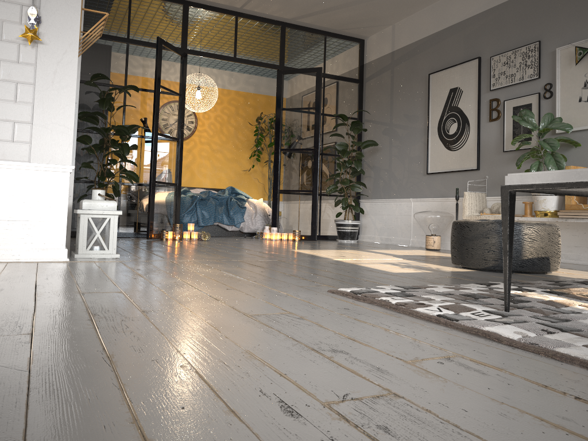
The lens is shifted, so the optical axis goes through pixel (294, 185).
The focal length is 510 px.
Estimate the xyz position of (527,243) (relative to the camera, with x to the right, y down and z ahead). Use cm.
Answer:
(152, 38, 331)

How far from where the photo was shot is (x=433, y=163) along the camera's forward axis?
19.9ft

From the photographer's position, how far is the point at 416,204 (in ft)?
20.8

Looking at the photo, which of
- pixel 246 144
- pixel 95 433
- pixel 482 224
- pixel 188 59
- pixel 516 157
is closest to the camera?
pixel 95 433

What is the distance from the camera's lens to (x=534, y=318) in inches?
66.5

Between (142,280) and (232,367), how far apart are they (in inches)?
56.3

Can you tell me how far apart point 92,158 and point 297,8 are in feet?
10.4

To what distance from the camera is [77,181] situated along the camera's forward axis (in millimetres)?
5781

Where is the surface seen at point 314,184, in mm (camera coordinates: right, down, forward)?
(268, -15, 6683)

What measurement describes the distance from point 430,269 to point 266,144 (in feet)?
20.4

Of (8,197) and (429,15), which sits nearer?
(8,197)

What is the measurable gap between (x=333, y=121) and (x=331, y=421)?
6648 mm

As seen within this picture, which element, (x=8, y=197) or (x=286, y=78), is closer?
(x=8, y=197)

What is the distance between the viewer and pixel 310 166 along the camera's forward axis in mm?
6730

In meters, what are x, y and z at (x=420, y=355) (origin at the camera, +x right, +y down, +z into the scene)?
(0.31, 0.42, 1.25)

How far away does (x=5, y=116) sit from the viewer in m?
3.03

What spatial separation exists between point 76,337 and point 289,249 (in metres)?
3.70

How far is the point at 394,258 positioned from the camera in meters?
4.30

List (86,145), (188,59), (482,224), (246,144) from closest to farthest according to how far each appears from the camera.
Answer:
1. (482,224)
2. (86,145)
3. (188,59)
4. (246,144)

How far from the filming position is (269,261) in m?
3.63

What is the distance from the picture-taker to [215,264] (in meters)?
3.26

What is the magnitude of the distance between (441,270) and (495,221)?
488mm

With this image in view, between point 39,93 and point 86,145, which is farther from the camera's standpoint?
point 86,145
